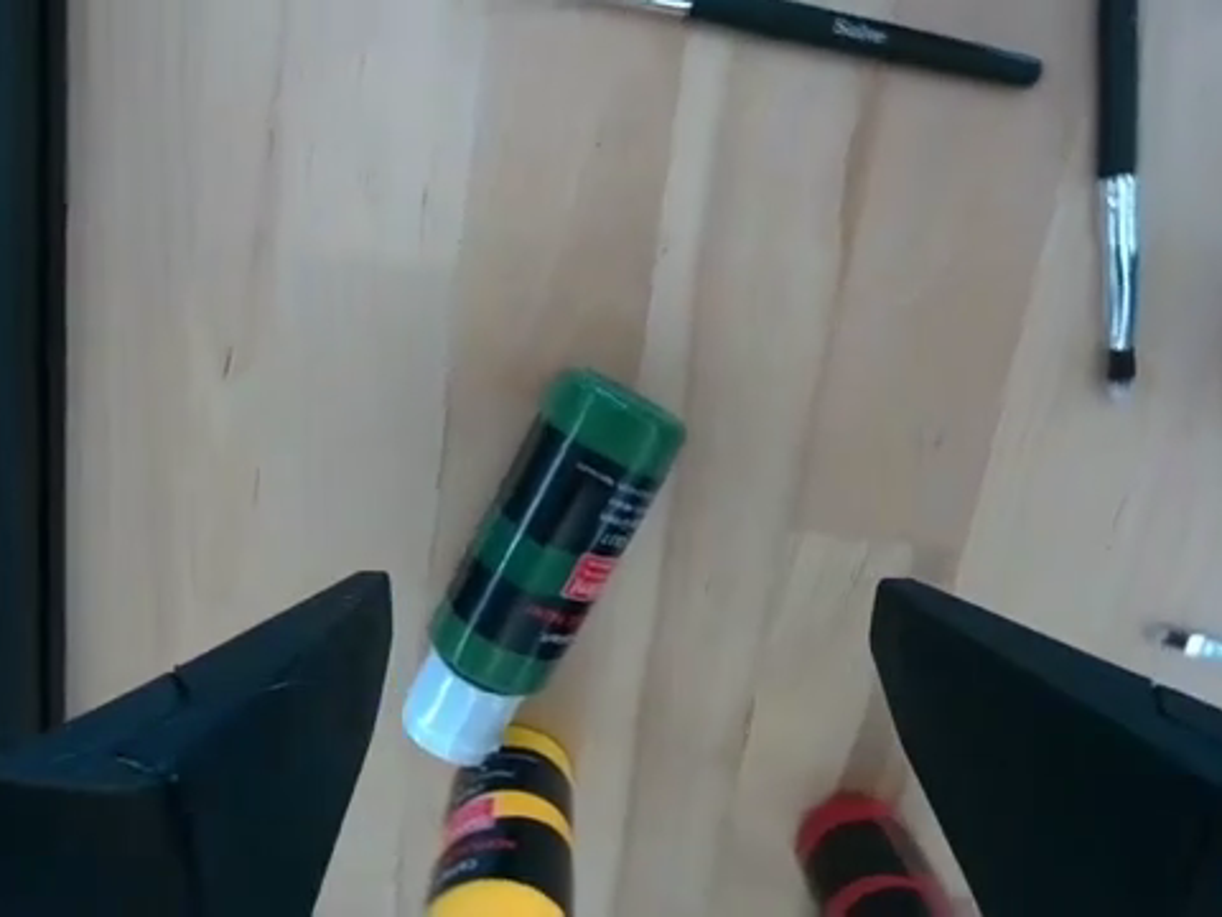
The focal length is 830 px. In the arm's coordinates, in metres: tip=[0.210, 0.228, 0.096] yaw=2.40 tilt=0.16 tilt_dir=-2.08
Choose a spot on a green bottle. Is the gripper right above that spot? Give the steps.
Green bottle: at (551, 551)
Going straight down, the gripper lands at: (612, 487)
Gap right in the image: about -0.014 m
Gap up in the image: about -0.014 m
Image right, in the arm's axes = (cos(yaw), sin(yaw)) = (cos(2.40), sin(2.40)) = (-0.737, 0.675)
Image up, in the arm's axes = (-sin(yaw), cos(yaw)) = (-0.675, -0.737)
Move = gap right * image right + gap up * image up = -0.014 * (-0.737, 0.675) + (-0.014) * (-0.675, -0.737) = (0.020, 0.001) m
Target = tip + move = (0.210, 0.228) + (0.020, 0.001) = (0.230, 0.229) m
Distance to move = sqrt(0.020^2 + 0.001^2) = 0.02002 m
Lined up (within 0.02 m)? 0.02002 >= 0.02, so no
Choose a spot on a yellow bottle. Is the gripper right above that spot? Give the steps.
Yellow bottle: at (505, 836)
Going straight down, the gripper lands at: (612, 487)
Gap right in the image: about -0.025 m
Gap up in the image: about -0.077 m
Image right, in the arm's axes = (cos(yaw), sin(yaw)) = (cos(2.40), sin(2.40)) = (-0.737, 0.675)
Image up, in the arm's axes = (-sin(yaw), cos(yaw)) = (-0.675, -0.737)
Move = gap right * image right + gap up * image up = -0.025 * (-0.737, 0.675) + (-0.077) * (-0.675, -0.737) = (0.070, 0.040) m
Target = tip + move = (0.210, 0.228) + (0.070, 0.040) = (0.280, 0.268) m
Distance to move = sqrt(0.070^2 + 0.040^2) = 0.081 m
Lined up (within 0.02 m)? 0.081 >= 0.02, so no
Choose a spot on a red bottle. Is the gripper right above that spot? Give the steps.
Red bottle: at (849, 854)
Going straight down, the gripper lands at: (612, 487)
Gap right in the image: about 0.064 m
Gap up in the image: about -0.104 m
Image right, in the arm's axes = (cos(yaw), sin(yaw)) = (cos(2.40), sin(2.40)) = (-0.737, 0.675)
Image up, in the arm's axes = (-sin(yaw), cos(yaw)) = (-0.675, -0.737)
Move = gap right * image right + gap up * image up = 0.064 * (-0.737, 0.675) + (-0.104) * (-0.675, -0.737) = (0.023, 0.120) m
Target = tip + move = (0.210, 0.228) + (0.023, 0.120) = (0.233, 0.348) m
Distance to move = sqrt(0.023^2 + 0.120^2) = 0.122 m
Lined up (within 0.02 m)? 0.122 >= 0.02, so no
